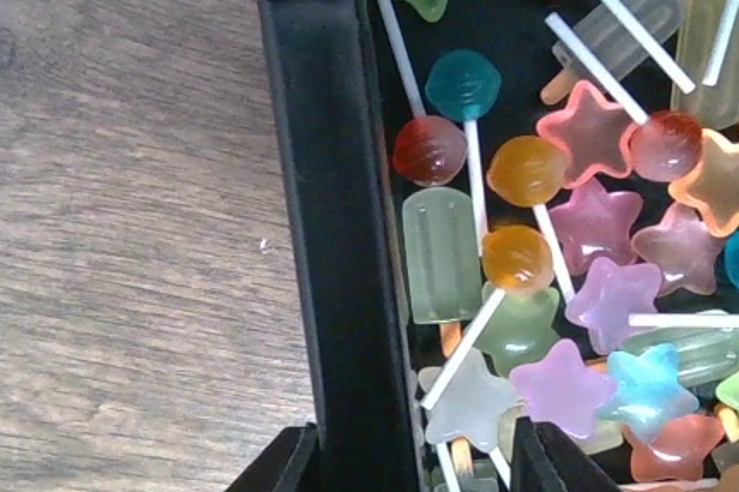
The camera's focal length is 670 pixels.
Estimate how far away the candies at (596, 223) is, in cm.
14.4
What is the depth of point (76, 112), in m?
0.140
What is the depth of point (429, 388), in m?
0.140
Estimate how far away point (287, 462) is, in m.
0.079
